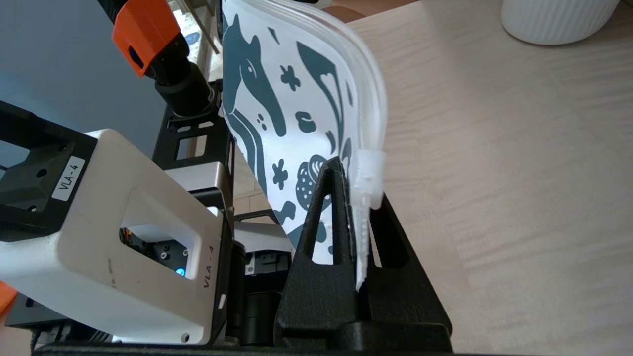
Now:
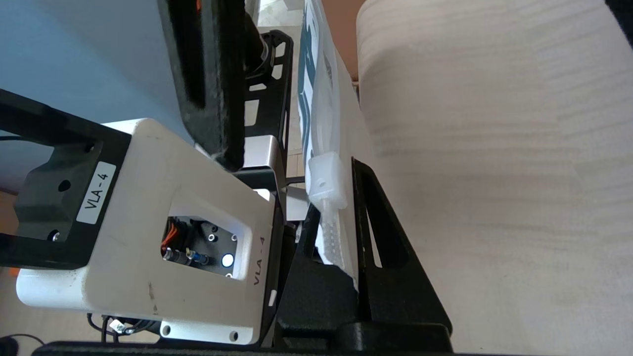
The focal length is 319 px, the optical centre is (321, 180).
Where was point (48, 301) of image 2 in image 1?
[21, 266]
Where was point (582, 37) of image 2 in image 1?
[419, 63]
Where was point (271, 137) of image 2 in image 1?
[218, 163]
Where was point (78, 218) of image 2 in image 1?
[53, 196]
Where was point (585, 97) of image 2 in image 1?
[421, 98]
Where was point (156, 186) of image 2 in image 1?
[116, 181]
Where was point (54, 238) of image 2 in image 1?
[33, 210]
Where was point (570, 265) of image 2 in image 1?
[411, 196]
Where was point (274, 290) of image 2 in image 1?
[224, 295]
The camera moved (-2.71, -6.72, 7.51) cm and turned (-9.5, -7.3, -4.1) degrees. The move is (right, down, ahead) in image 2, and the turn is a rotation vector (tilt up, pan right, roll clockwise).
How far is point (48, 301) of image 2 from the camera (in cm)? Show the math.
Match in image 1: (21, 266)
Lens distortion: small
Corrected for the turn = (21, 266) rotated by (9.5, 7.3, 4.1) degrees = (93, 188)
Disparity in y = 188 − 301 = -113 px
Pixels from centre = 188 − 180 = 8 px
Depth = (focal length × move down − pixels from centre × move ahead) ÷ disparity = (319 × (-6.72) − 8 × 7.51) ÷ (-113) = (-2143.68 − 60.08) ÷ (-113) = -2203.76 ÷ (-113) = 19.5 cm
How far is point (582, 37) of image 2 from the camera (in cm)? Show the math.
Match in image 1: (419, 63)
Lens distortion: small
Corrected for the turn = (419, 63) rotated by (9.5, 7.3, 4.1) degrees = (487, 0)
Disparity in x = 487 − 582 = -95 px
Pixels from centre = 487 − 321 = 166 px
Depth = (focal length × move right − pixels from centre × move ahead) ÷ disparity = (319 × (-2.71) − 166 × 7.51) ÷ (-95) = (-864.49 − 1246.66) ÷ (-95) = -2111.15 ÷ (-95) = 22.2 cm
